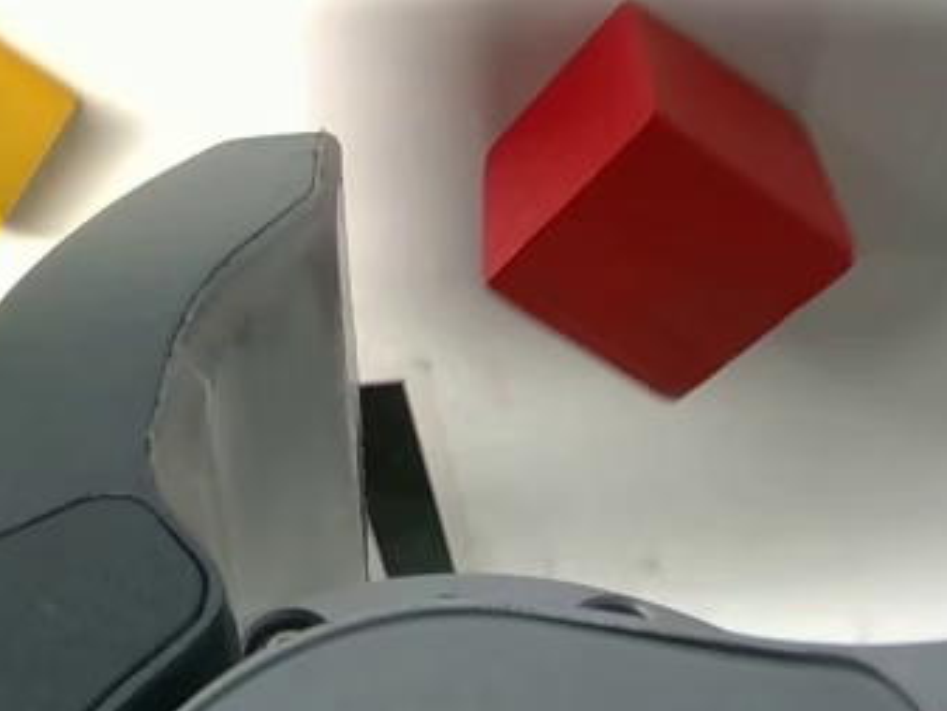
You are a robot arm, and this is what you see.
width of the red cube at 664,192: 5.5 cm
